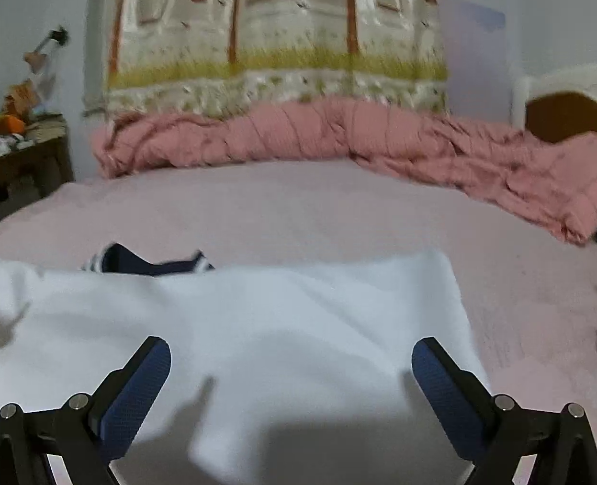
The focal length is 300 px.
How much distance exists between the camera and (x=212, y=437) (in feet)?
0.38

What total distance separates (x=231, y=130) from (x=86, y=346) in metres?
0.86

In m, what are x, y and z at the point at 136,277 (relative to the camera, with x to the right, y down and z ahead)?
(-0.142, 0.030, 0.228)

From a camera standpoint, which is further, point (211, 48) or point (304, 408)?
point (211, 48)

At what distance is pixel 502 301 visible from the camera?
0.25 metres

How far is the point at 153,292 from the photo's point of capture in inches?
8.25

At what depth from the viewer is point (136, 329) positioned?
0.17 meters

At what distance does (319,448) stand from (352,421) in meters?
0.02

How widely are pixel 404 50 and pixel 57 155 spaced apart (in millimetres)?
1777

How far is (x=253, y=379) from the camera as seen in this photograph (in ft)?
0.48

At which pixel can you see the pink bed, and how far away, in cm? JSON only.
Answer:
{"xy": [292, 218], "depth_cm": 46.0}

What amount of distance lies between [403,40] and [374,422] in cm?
130.4

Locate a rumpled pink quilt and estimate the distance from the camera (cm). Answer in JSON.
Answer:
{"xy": [340, 142], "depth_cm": 91.5}

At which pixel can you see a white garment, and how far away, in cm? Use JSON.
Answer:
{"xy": [243, 339], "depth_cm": 17.0}

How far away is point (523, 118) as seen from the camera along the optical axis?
3.253 ft

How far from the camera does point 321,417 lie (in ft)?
0.41

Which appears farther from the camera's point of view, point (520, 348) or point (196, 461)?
point (520, 348)

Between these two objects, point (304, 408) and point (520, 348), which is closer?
point (304, 408)

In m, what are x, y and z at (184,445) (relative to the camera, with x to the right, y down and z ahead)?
(-0.056, 0.100, 0.111)

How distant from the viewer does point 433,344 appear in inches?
3.80
